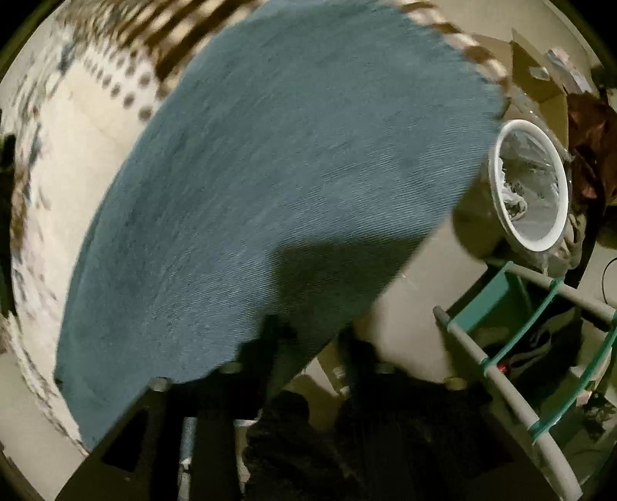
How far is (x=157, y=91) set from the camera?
114 millimetres

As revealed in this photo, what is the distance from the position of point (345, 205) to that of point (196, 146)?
0.089 metres

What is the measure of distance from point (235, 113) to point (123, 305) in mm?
142

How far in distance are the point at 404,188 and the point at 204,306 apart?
0.390 feet

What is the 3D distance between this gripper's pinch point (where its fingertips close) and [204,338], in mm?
61

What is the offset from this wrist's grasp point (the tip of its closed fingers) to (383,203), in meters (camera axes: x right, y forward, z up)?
(0.033, -0.028, 0.063)

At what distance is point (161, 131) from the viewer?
107 millimetres

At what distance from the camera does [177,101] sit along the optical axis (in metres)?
0.104

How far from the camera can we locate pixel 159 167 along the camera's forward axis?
0.114 m

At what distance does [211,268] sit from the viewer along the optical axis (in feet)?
0.390

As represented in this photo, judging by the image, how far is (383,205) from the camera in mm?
102

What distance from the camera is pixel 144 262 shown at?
0.118 meters

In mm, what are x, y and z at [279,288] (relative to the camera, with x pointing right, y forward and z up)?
(-14, 117, -13)

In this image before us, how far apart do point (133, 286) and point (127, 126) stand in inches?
4.74

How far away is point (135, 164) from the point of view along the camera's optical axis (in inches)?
4.36

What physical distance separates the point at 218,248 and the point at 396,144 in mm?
102

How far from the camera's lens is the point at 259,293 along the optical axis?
118mm

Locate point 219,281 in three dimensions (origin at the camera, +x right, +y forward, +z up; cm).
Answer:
(-4.6, 12.0, -1.1)

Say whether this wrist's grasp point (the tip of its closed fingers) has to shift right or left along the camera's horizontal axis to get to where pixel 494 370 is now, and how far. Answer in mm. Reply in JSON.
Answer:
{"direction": "right", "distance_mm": 409}

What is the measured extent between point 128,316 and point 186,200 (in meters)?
0.092

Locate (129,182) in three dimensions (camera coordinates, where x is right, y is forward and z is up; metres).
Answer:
(-0.113, 0.114, 0.051)
